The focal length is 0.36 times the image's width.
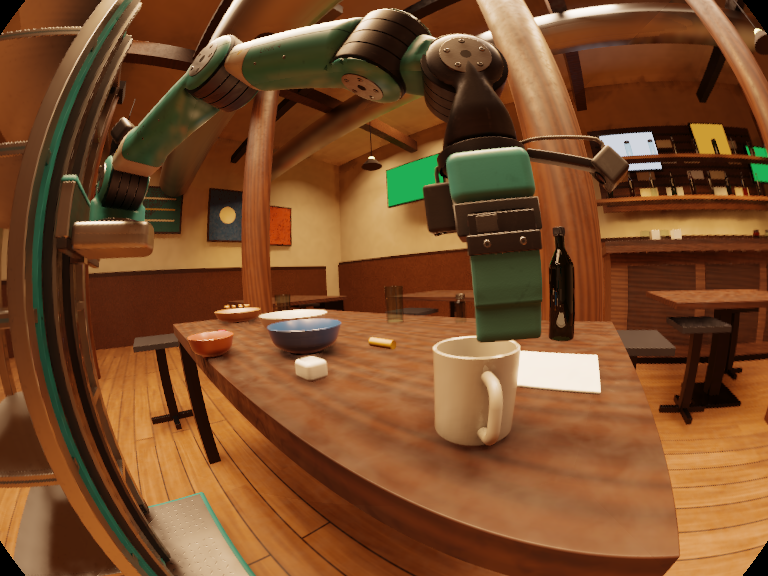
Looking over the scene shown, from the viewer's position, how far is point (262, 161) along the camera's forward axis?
196.2cm

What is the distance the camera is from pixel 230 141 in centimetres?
486.2

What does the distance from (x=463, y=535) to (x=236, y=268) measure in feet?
19.180

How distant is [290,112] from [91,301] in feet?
16.488

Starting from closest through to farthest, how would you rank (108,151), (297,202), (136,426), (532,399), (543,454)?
1. (543,454)
2. (532,399)
3. (136,426)
4. (108,151)
5. (297,202)

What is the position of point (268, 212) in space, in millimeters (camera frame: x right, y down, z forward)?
(-937, -613, 2060)

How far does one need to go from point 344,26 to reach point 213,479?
1609 mm

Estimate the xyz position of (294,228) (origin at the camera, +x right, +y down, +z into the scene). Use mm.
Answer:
(-2129, -1415, 6261)

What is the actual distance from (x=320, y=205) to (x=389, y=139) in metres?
2.783

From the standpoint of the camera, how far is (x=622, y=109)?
107.04 inches

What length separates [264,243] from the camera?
2018 millimetres

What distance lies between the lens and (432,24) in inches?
93.70

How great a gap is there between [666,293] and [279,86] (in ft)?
8.089

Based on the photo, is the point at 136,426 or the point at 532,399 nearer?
the point at 532,399

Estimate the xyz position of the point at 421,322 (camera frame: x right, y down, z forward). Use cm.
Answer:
(13.6, 12.5, 99.1)

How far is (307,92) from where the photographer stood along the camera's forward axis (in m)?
3.126

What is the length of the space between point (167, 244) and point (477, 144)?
18.695 feet

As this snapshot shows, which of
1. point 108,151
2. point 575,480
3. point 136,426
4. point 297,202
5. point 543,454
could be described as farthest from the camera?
point 297,202

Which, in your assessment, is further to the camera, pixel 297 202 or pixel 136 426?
pixel 297 202

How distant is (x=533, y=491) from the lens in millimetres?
148

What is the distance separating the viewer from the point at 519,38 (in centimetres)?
75.8

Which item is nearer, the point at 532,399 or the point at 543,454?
the point at 543,454

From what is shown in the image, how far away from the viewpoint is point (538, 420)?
25.1 cm
